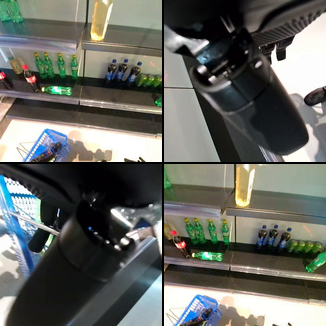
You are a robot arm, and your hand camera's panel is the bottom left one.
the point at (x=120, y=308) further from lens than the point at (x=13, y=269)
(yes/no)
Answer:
Yes.
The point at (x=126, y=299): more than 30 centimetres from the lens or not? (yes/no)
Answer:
Yes.
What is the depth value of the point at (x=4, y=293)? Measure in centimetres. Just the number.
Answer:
44.0
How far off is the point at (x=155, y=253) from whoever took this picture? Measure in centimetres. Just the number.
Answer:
66.4
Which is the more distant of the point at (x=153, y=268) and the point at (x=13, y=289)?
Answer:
point at (x=153, y=268)
